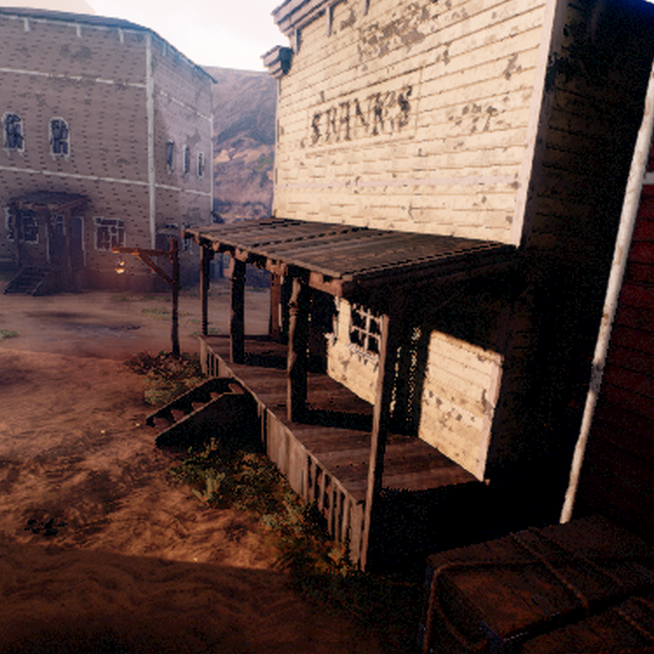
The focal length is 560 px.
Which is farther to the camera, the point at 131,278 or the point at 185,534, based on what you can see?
the point at 131,278

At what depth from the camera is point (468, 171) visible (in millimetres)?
7939

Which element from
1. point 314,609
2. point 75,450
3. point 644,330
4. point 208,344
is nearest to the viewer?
point 644,330

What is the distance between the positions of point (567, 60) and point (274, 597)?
23.7 feet

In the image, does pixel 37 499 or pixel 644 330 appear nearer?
pixel 644 330

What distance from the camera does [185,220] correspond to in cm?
3187

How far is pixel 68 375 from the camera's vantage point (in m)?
14.8

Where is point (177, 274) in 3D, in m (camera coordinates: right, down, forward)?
(-4.00, -1.35, 16.46)

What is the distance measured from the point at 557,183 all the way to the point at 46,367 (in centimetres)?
1344

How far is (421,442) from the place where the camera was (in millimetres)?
8808

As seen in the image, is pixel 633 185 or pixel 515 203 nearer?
pixel 633 185

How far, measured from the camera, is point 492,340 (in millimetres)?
7331

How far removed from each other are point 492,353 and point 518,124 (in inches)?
113

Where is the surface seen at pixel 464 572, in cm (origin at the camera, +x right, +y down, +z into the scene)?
(106, 190, 401)

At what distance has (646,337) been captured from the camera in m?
5.28

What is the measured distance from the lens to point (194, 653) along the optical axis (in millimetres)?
5538

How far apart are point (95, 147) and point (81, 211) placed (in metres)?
2.94

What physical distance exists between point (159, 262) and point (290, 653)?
25344 mm

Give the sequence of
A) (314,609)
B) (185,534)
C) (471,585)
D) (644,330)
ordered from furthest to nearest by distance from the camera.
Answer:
(185,534) → (314,609) → (644,330) → (471,585)

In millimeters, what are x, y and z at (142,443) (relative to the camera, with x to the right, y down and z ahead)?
(-3359, 2213, 10793)

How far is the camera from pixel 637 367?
534 cm

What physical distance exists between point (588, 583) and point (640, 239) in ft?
11.3

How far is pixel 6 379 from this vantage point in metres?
14.2
